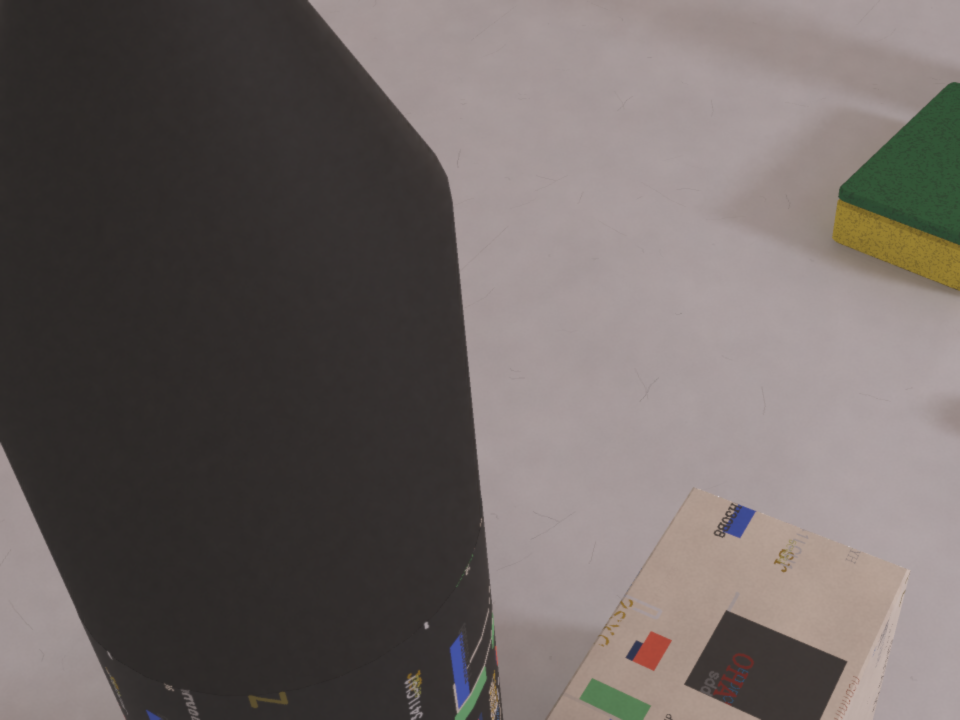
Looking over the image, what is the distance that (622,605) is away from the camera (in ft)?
1.14

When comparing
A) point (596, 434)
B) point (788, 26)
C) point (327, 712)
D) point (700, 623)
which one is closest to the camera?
point (327, 712)

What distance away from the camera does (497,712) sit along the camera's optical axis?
0.32 m

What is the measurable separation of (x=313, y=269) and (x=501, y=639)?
266 mm

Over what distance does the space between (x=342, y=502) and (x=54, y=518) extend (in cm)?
5.1

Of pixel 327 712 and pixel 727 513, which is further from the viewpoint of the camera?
pixel 727 513

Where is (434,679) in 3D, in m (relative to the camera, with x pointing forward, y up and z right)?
(0.266, -0.066, -0.009)

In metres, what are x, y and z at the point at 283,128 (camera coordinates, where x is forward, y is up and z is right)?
(0.190, 0.034, -0.029)

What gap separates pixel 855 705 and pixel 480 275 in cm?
28.9

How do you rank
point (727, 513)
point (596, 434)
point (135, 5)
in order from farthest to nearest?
point (596, 434), point (727, 513), point (135, 5)

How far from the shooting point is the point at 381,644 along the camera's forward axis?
0.25 meters

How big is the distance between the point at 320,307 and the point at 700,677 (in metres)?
0.18

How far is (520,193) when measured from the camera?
2.044ft

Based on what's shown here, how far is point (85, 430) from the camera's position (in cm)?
19.8

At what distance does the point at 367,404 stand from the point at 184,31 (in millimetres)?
64

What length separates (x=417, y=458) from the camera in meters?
0.23

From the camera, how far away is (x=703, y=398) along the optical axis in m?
0.51

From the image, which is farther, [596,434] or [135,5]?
[596,434]

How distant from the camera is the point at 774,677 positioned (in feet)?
1.08

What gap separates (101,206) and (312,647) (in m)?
0.09

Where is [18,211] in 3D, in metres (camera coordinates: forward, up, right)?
(0.190, 0.022, -0.067)

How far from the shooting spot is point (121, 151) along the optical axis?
182mm

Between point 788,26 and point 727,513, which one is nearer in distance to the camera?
point 727,513
